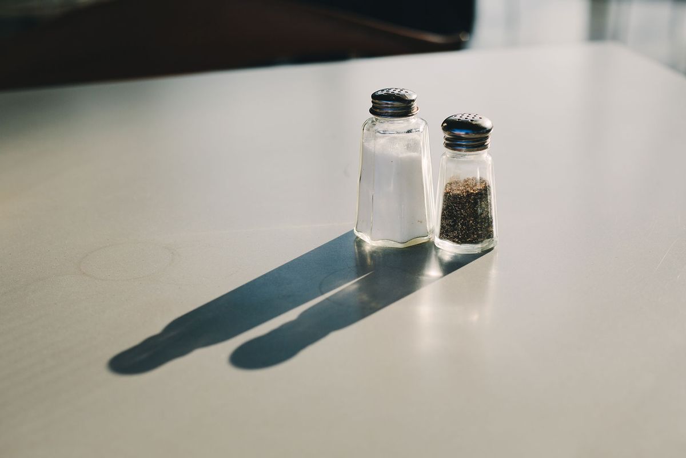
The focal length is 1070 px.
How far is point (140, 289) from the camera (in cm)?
69.3
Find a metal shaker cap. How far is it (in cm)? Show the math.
Pixel: (466, 131)
Edge pixels: (443, 133), (493, 129)
Apparent size = √((493 - 443)² + (133 - 129)²) = 50 px
Physical size ≈ 3.2 cm
Depth = focal length · physical size / apparent size = 1070 · 3.2 / 50 = 68.5 cm
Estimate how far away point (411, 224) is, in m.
0.728
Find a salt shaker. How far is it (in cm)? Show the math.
Pixel: (394, 173)
Edge pixels: (394, 88), (394, 245)
Apparent size = 245 - 88 = 157 px
Physical size ≈ 10.6 cm
Depth = focal length · physical size / apparent size = 1070 · 10.6 / 157 = 72.2 cm
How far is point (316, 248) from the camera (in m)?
0.738
